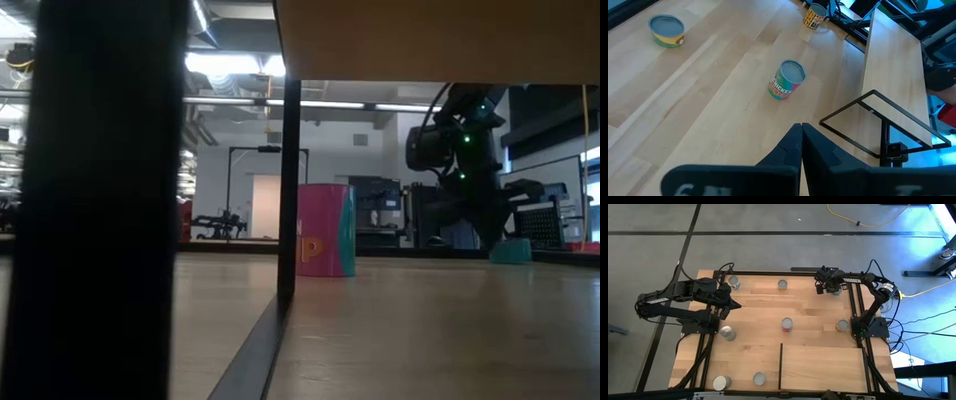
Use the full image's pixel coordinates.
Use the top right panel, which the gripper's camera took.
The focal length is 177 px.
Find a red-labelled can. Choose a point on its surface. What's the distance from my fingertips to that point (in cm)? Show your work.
Where the fingertips would meet: pixel (799, 130), depth ≈ 11.0 cm
Red-labelled can: pixel (785, 80), depth ≈ 38.0 cm
Forward = object depth − fingertip depth = 38.0 − 11.0 = 27.0 cm
Right of the fingertips ≈ -0.6 cm
Down from the fingertips ≈ -6.1 cm
Distance = √(forward² + right² + down²) = √(27.0² + (-0.6)² + (-6.1)²) = 27.7 cm
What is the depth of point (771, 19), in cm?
56.6
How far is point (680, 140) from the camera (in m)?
0.321
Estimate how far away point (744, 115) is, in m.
0.392
